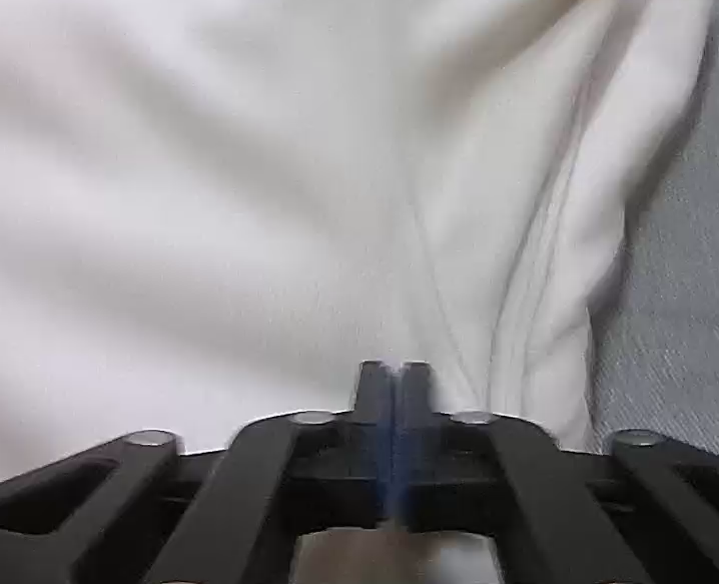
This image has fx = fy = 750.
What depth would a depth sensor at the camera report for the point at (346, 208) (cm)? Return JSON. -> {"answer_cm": 14.8}
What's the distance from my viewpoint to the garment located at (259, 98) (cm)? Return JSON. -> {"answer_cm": 15.2}
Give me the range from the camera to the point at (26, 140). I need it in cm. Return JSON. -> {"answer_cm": 16.4}
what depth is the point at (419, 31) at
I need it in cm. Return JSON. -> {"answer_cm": 14.6}
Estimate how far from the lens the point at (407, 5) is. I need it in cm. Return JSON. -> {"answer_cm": 14.8}
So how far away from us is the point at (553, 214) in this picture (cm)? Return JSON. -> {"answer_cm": 14.8}
